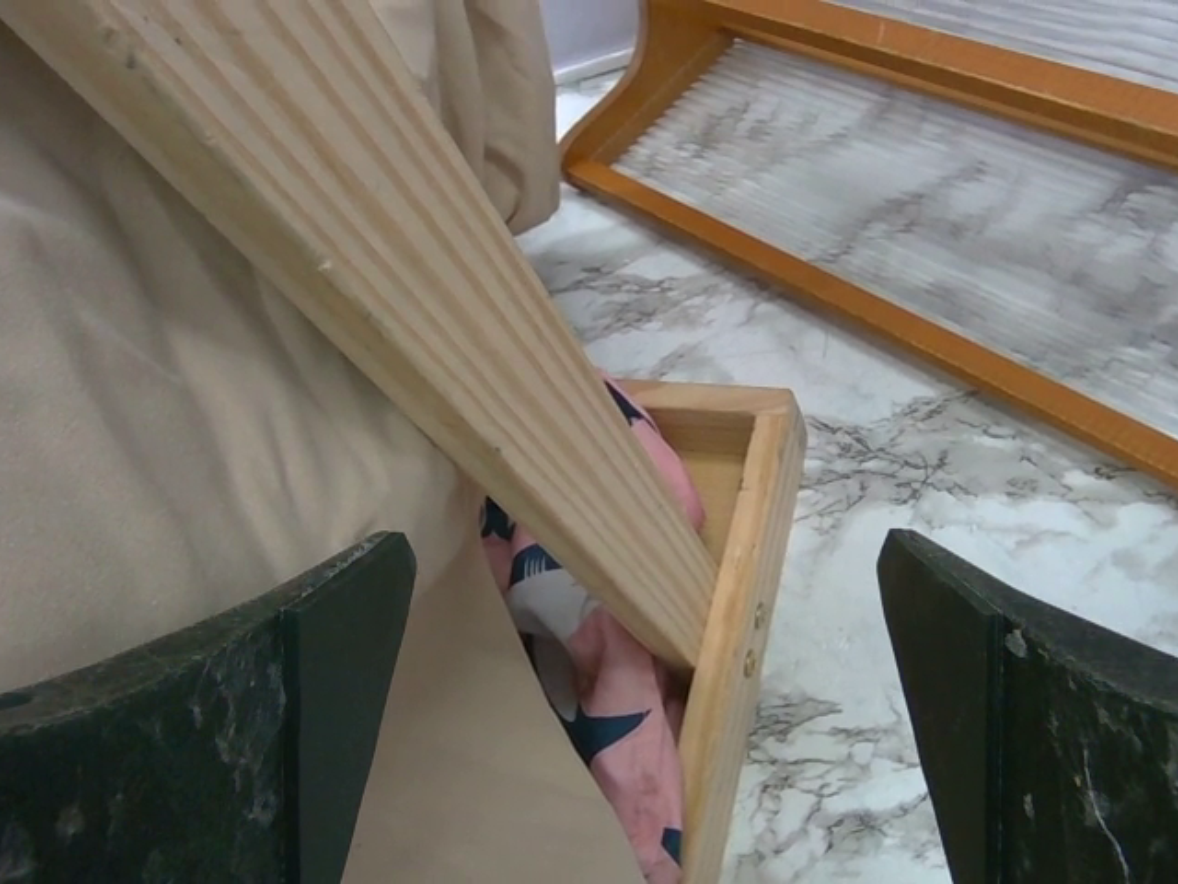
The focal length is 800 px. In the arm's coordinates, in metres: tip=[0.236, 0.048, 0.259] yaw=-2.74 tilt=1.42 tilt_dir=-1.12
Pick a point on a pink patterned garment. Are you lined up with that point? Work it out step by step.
Pink patterned garment: pixel (615, 698)
Where the gripper would land if lowered straight down: (831, 763)
Gap right in the image ≈ -0.075 m
Gap up in the image ≈ 0.018 m
Image right, in the arm's axes = (cos(yaw), sin(yaw)) = (cos(-2.74), sin(-2.74)) = (-0.920, -0.391)
Image up, in the arm's axes = (-sin(yaw), cos(yaw)) = (0.391, -0.920)
Move = gap right · image right + gap up · image up = -0.075 · (-0.920, -0.391) + 0.018 · (0.391, -0.920) = (0.076, 0.013) m
Goal = tip + move = (0.236, 0.048) + (0.076, 0.013) = (0.312, 0.061) m
Distance to move = √(0.076² + 0.013²) = 0.077 m
Lined up (within 0.02 m)? 0.077 ≥ 0.02, so no
